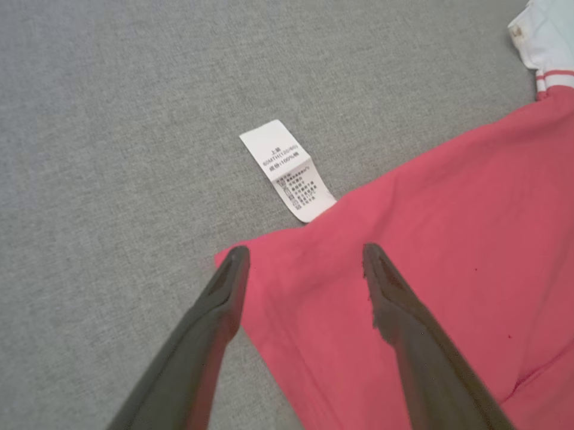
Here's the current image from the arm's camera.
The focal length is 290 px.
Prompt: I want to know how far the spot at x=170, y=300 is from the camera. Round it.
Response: about 6 in

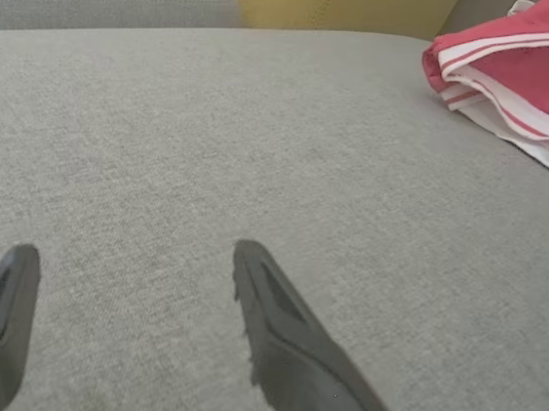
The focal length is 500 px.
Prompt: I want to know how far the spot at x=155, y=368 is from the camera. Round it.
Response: about 5 in

